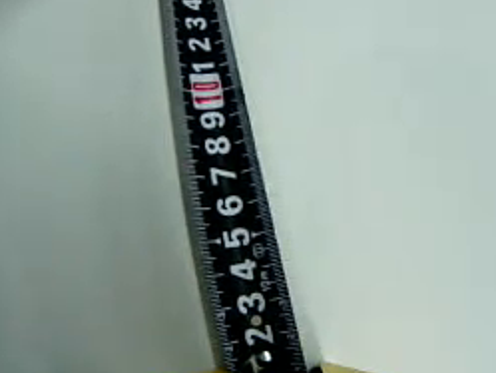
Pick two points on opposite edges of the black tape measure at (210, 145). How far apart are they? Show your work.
Actual size ≈ 2.3 cm
Edge pixels: (180, 152), (250, 136)
Apparent size = √((250 − 180)² + (152 − 136)²) = 72 px
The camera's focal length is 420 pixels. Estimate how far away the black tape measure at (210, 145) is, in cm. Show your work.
Distance from the camera = focal length × actual size ÷ apparent size = 420 × 2.3 ÷ 72 = 13.4 cm
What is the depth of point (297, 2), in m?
0.16
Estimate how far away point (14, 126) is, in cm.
15.0
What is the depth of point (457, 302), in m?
0.13
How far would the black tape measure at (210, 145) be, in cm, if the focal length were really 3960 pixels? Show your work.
Distance from the camera = focal length × actual size ÷ apparent size = 3960 × 2.3 ÷ 72 = 126.5 cm
